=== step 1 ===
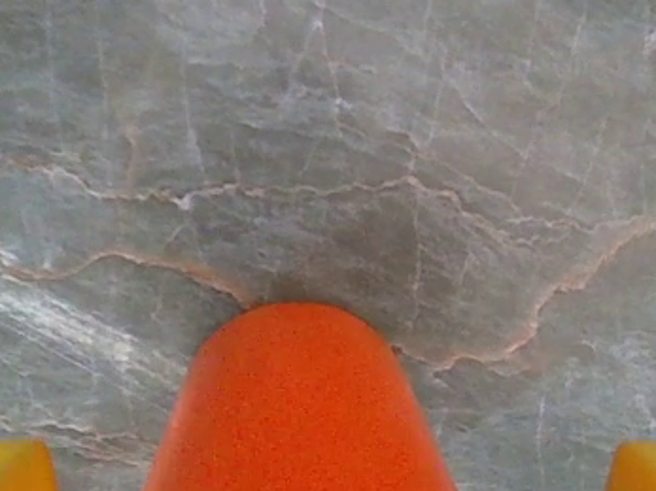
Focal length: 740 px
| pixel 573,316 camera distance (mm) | 169 |
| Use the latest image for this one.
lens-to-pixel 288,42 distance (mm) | 155 |
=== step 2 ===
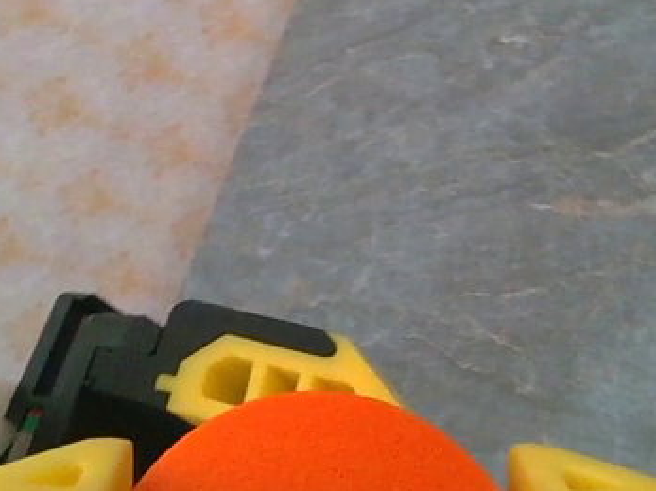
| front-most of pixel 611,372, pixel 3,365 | pixel 611,372 |
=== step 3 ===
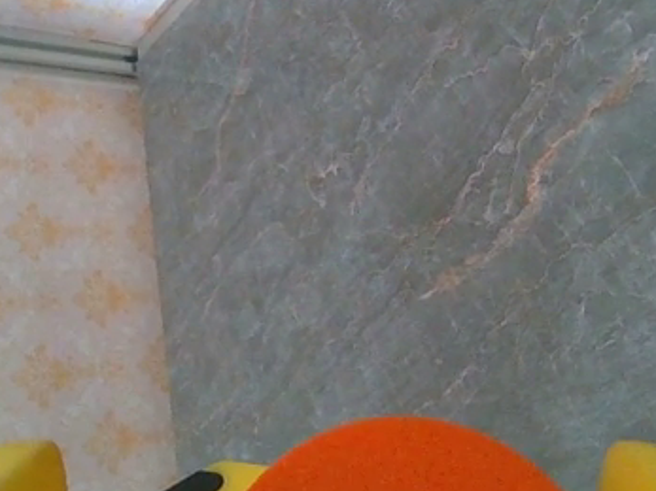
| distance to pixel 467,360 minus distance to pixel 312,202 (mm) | -114 |
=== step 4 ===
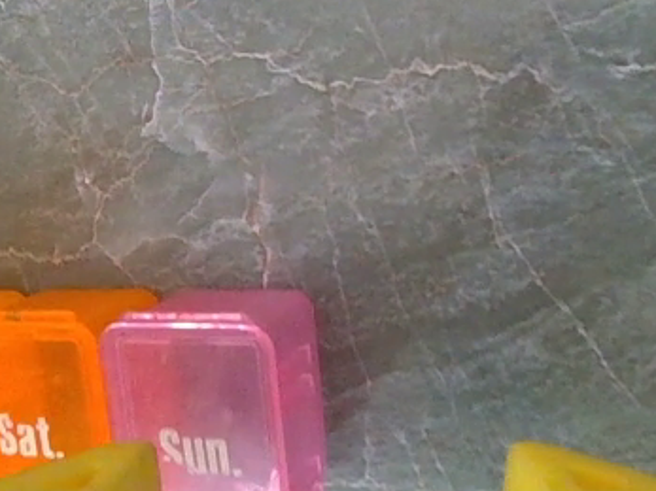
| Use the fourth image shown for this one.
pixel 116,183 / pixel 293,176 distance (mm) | 34 |
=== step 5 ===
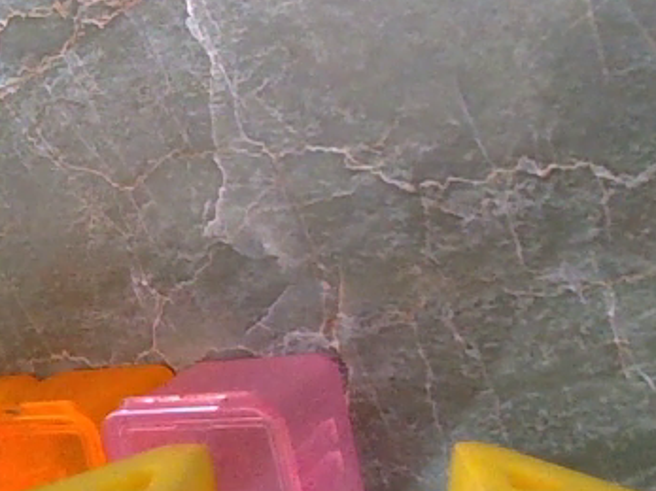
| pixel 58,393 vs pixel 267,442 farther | pixel 58,393 |
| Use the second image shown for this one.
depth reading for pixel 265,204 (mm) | 645 |
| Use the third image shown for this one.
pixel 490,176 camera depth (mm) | 385 |
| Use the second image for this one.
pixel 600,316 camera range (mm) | 377 |
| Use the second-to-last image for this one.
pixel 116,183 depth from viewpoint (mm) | 131 |
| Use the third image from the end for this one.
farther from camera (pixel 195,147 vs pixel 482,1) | pixel 195,147 |
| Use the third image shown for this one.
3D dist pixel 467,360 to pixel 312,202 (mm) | 169 |
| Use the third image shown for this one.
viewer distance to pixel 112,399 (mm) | 747 |
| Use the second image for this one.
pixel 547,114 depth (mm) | 434 |
